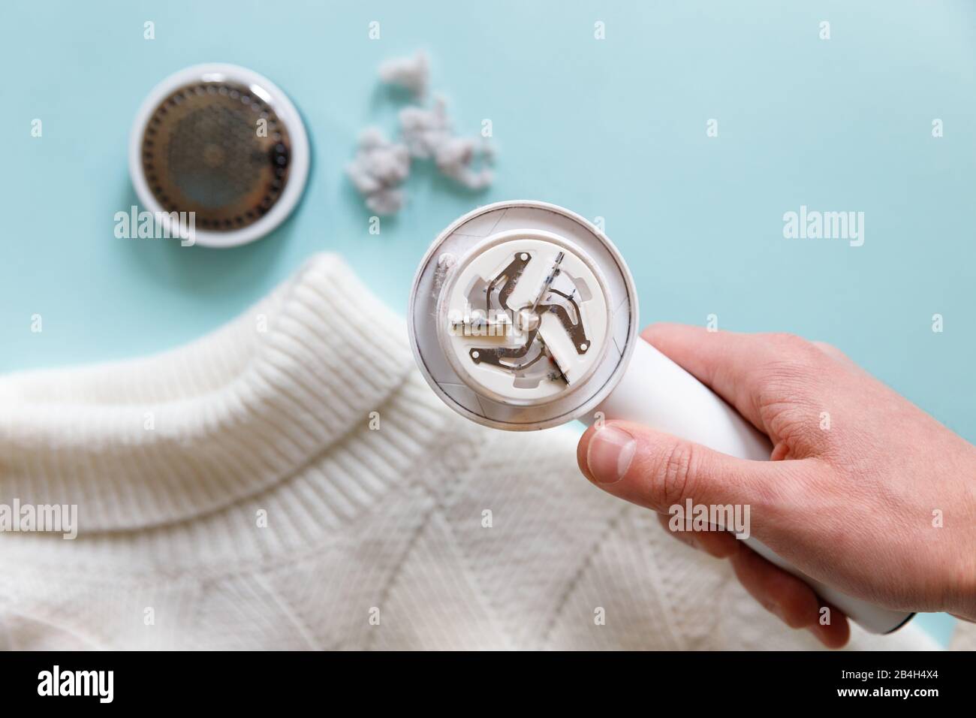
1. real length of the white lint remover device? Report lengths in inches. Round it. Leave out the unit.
6
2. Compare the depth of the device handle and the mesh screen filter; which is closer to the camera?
device handle
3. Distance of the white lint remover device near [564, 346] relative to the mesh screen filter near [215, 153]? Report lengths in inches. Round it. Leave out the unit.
8
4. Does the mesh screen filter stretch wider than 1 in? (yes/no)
yes
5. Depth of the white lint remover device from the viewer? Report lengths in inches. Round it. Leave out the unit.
10
